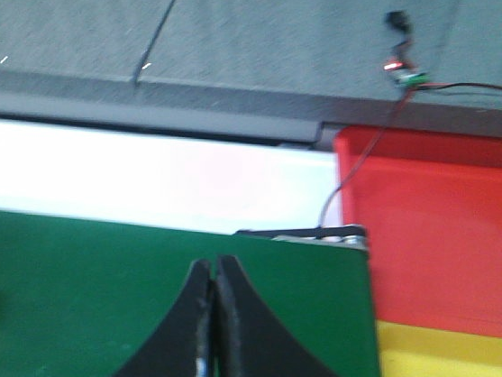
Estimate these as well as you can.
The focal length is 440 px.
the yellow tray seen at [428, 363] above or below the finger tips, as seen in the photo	below
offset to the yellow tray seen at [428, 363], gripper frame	right 18.0 centimeters / down 21.4 centimeters / forward 20.2 centimeters
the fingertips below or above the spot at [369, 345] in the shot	above
